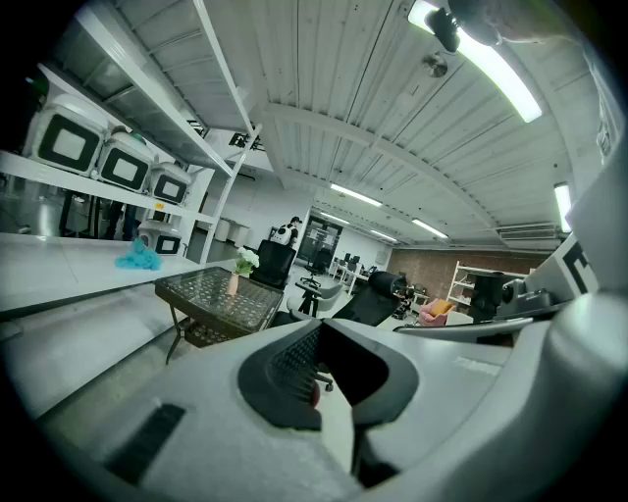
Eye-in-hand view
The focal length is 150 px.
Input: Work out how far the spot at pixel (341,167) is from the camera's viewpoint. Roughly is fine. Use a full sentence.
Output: Relative to the camera, the spot at pixel (341,167) sits at a depth of 2.9 m.
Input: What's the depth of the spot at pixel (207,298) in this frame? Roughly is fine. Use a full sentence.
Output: Looking through the camera, the spot at pixel (207,298) is about 0.7 m away.
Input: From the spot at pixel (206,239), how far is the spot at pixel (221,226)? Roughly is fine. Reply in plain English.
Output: Straight-line distance, the spot at pixel (206,239) to the spot at pixel (221,226): 3.7 m.
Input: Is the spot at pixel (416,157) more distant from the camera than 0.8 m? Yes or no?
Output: yes
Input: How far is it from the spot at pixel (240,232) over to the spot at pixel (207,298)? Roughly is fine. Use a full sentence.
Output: The vector from the spot at pixel (240,232) to the spot at pixel (207,298) has a length of 4.1 m.
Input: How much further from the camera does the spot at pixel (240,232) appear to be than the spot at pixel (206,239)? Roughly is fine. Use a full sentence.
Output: The spot at pixel (240,232) is more remote from the camera than the spot at pixel (206,239) by 3.2 m.
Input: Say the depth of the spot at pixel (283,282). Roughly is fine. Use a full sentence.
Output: The distance from the camera to the spot at pixel (283,282) is 1.8 m.
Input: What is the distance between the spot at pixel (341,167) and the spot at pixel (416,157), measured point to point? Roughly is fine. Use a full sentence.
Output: The straight-line distance between the spot at pixel (341,167) and the spot at pixel (416,157) is 1.5 m.
